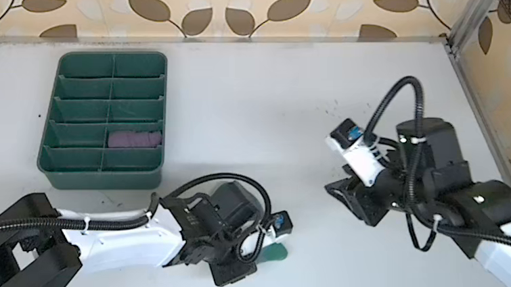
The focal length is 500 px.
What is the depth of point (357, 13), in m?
1.199
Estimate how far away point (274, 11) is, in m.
1.193
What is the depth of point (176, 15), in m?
1.211
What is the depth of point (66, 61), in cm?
108.1
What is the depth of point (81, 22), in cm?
122.1
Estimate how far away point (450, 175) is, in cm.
59.5
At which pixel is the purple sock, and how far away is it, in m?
(120, 138), 0.982 m
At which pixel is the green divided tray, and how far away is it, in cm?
(104, 130), 98.2 cm
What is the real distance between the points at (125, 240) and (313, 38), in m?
0.861
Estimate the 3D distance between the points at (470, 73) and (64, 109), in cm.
97.1
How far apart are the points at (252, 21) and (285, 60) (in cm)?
12.4
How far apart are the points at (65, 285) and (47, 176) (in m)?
0.491
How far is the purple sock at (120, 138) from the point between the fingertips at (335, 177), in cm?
41.5
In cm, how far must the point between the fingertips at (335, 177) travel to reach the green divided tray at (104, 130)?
44.5
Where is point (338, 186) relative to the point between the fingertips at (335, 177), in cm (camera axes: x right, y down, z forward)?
-2.0, 0.0, -8.0
